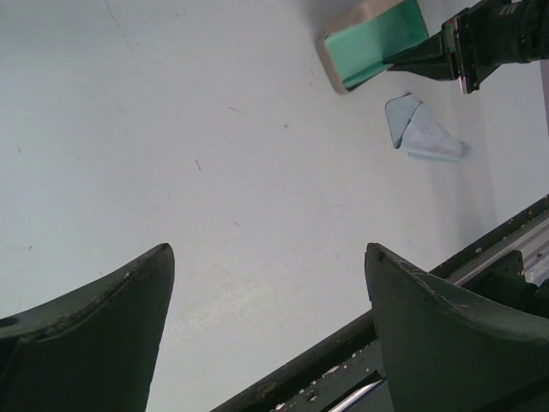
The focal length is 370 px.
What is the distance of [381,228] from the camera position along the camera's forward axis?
468 millimetres

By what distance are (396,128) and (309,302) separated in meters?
0.245

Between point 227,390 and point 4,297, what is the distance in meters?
0.222

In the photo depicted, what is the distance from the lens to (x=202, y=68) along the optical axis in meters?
0.346

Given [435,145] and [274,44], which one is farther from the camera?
[435,145]

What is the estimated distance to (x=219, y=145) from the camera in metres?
0.359

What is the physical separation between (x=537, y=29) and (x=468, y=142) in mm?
228

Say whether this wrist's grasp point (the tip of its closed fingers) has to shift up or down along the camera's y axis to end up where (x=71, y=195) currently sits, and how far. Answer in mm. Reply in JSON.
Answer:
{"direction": "up", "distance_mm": 27}

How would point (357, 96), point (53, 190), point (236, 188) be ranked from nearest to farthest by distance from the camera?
point (53, 190)
point (236, 188)
point (357, 96)

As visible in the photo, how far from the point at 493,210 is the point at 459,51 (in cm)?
31.1

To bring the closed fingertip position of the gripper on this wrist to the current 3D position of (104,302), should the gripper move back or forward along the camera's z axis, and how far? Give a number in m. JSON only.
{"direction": "back", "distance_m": 0.062}

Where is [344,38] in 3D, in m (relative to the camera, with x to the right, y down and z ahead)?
(0.079, -0.189, 0.415)

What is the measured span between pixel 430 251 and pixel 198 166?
349mm

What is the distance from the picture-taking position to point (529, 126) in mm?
621

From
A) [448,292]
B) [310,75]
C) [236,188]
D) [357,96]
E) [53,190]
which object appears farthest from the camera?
[357,96]

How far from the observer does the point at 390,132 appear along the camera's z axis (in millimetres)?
466

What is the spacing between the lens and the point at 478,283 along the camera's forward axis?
0.558 m

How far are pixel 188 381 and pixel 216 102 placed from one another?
27.2 centimetres

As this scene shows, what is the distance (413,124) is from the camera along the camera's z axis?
48.3cm

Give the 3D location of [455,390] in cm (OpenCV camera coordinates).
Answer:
(3.8, 3.9, 7.7)

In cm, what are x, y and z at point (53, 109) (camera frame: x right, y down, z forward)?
(-17.5, -7.7, 29.0)

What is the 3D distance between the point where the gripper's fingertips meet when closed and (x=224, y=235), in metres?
0.223

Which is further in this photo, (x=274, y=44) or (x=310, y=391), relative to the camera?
(x=310, y=391)

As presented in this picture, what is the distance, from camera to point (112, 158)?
1.026 feet

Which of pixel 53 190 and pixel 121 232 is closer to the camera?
pixel 53 190

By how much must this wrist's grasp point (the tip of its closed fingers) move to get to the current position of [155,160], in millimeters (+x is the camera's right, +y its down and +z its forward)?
(-104, -60, 181)

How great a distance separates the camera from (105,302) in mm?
88
